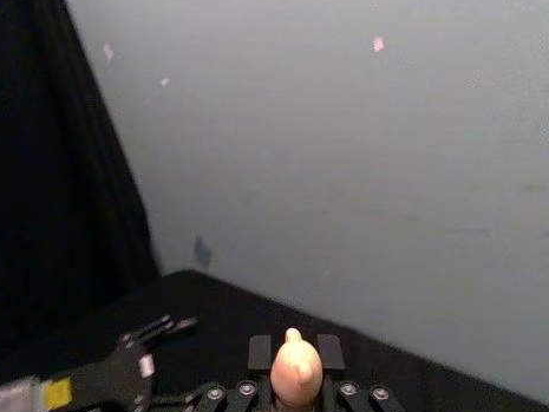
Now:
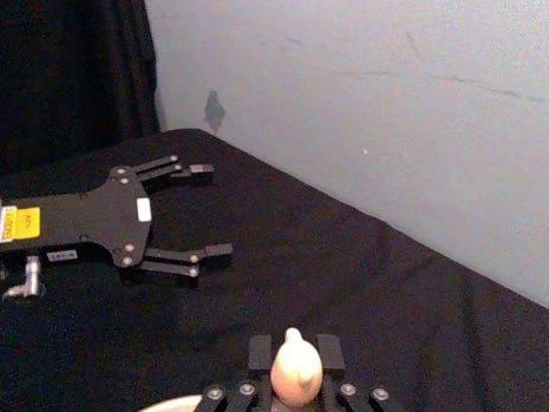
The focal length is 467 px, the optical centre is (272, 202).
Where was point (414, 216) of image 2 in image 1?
[376, 322]
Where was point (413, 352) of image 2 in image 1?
out of view
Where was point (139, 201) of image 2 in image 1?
[143, 359]
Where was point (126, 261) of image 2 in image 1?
[138, 410]
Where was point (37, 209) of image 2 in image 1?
[67, 380]
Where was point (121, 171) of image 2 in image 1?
[126, 337]
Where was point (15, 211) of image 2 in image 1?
[51, 385]
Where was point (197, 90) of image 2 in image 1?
[185, 236]
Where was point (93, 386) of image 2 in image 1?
out of view
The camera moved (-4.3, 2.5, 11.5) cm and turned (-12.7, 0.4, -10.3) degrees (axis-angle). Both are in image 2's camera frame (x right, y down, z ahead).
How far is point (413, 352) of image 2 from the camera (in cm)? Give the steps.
Same point in image 1: out of view, so can't triangulate
Depth ≈ 36.7 cm
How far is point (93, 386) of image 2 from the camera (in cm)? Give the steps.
Same point in image 1: out of view, so can't triangulate
Depth ≈ 35.3 cm
